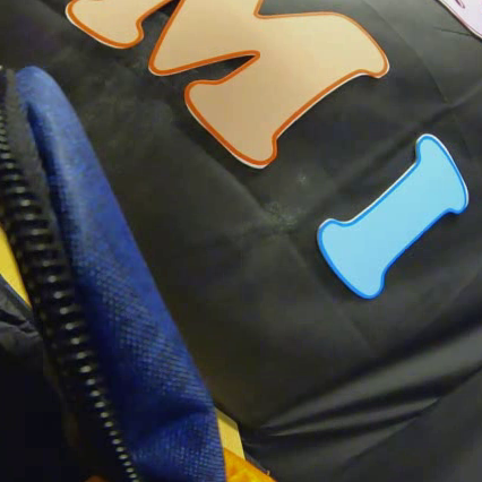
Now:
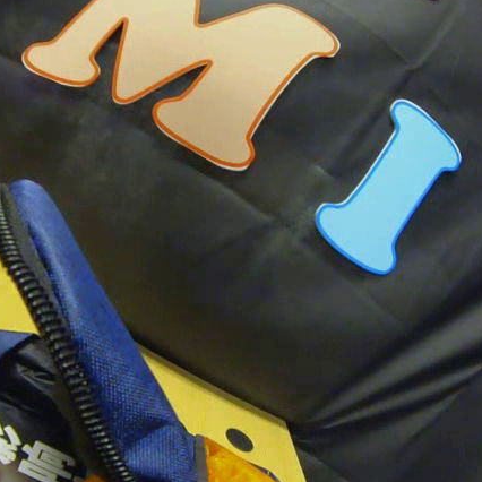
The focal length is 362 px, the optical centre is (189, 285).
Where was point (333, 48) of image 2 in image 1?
[381, 69]
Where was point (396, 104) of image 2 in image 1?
[423, 138]
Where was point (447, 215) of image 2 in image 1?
[440, 254]
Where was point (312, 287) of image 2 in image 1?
[296, 298]
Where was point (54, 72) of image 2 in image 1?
[95, 29]
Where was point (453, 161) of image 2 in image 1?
[460, 204]
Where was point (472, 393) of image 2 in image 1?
[420, 425]
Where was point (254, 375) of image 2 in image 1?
[216, 373]
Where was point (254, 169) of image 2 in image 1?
[271, 169]
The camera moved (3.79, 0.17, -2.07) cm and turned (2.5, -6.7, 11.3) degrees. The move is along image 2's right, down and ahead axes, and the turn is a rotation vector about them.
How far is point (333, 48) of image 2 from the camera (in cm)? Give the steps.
Match in image 1: (381, 69)
Lens distortion: too large to triangulate
Estimated depth ≈ 37.3 cm
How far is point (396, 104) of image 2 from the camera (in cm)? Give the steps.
Match in image 1: (423, 138)
Lens distortion: too large to triangulate
Estimated depth ≈ 41.0 cm
